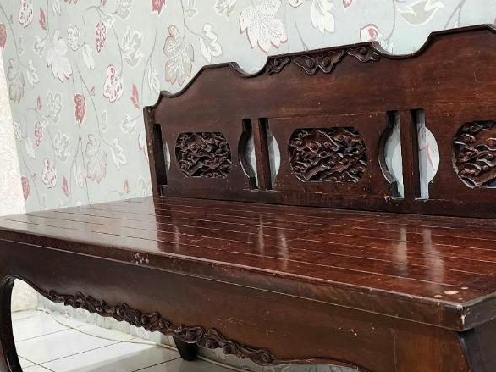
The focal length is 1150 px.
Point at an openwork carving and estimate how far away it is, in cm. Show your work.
Position in the image: (162, 324)
Opposite edges: (41, 291), (272, 358)
Apparent size = sqrt((272 - 41)^2 + (358 - 291)^2) = 241 px
Actual size: about 45.3 cm
Depth = focal length * actual size / apparent size = 1150 * 45.3 / 241 = 216.2 cm
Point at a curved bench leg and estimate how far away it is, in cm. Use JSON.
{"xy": [2, 326], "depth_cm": 273.7}
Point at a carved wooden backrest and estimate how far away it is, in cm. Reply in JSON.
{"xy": [464, 106], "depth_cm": 219.2}
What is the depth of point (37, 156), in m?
3.64
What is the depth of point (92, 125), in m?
3.28
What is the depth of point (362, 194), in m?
2.39
